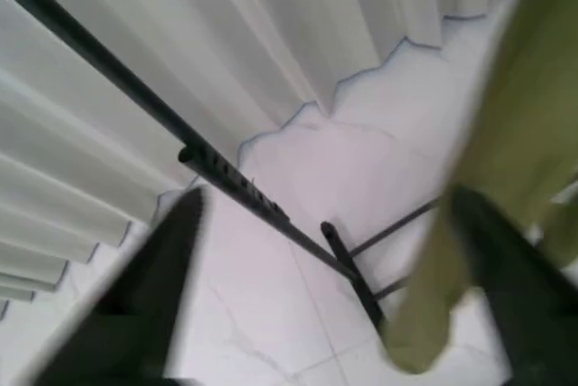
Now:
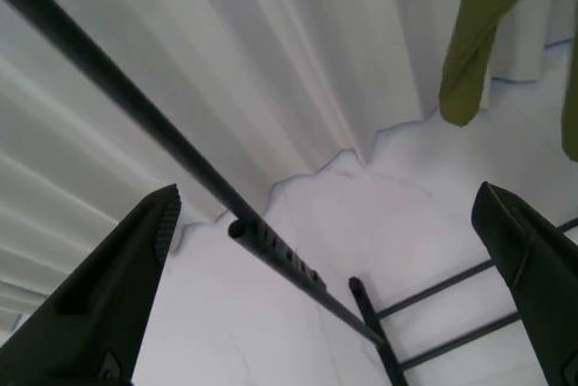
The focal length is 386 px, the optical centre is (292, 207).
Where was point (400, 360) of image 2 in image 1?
[373, 292]
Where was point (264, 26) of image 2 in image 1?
out of view
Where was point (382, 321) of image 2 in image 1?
[355, 259]
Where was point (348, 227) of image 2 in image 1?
[316, 177]
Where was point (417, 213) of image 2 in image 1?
[381, 155]
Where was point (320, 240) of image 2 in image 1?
[292, 193]
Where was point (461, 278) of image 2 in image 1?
[425, 210]
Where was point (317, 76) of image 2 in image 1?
[269, 27]
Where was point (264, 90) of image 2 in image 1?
[218, 47]
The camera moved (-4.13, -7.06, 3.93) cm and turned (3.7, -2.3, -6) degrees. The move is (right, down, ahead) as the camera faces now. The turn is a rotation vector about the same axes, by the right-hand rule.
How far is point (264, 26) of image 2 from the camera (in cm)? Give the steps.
Match in image 1: out of view, so can't triangulate
Depth by eye ≈ 95.1 cm
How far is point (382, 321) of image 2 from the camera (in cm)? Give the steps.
Match in image 1: (355, 259)
Lens distortion: small
Corrected for the turn = (355, 259) rotated by (-3.7, 2.3, 6) degrees = (365, 292)
Parallax in y = 292 − 321 = -29 px
Pixels from centre = 292 − 207 = 85 px
Depth = (focal length × move down − pixels from centre × move ahead) / parallax = (386 × (-7.06) − 85 × 3.93) / (-29) = (-2725.16 − 334.05) / (-29) = -3059.21 / (-29) = 105.5 cm
